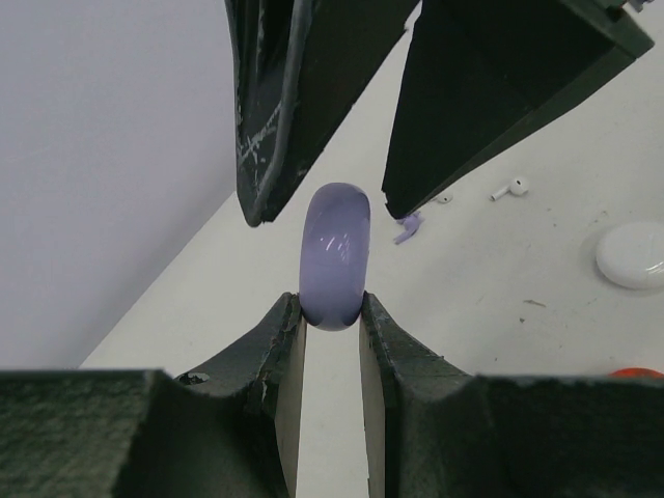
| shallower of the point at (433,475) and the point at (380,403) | point at (433,475) |
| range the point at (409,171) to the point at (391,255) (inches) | 10.4 |
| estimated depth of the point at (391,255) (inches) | 15.9 |
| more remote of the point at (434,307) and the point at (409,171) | point at (434,307) |
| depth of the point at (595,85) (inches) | 4.2 |
